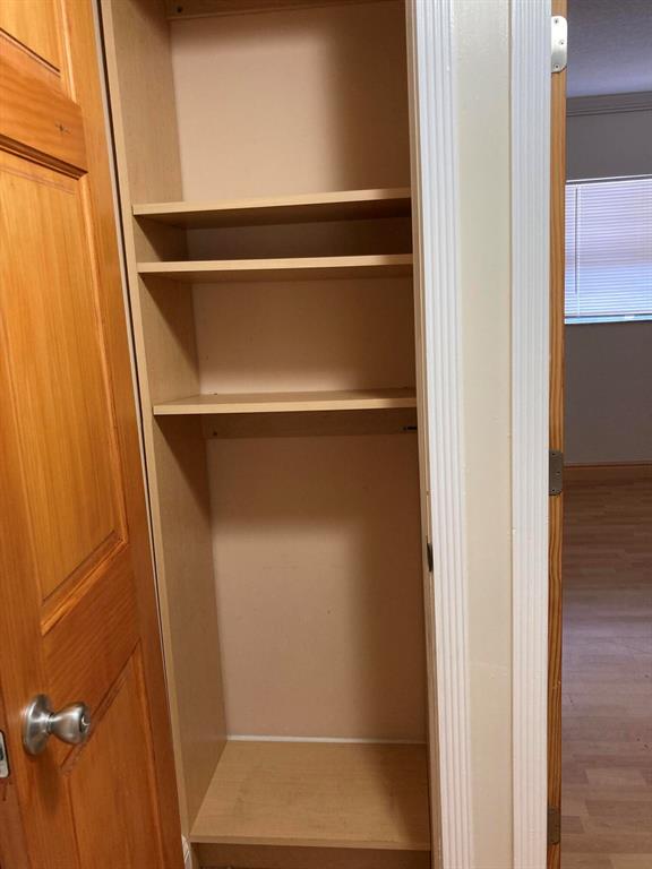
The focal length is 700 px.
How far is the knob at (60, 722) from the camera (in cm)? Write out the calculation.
Edge pixels: (22, 724), (90, 724)
Real size ≈ 8.4 cm
Size in pixels = 90 - 22 = 68 px
Distance from the camera = focal length × real size / size in pixels = 700 × 8.4 / 68 = 86.5 cm
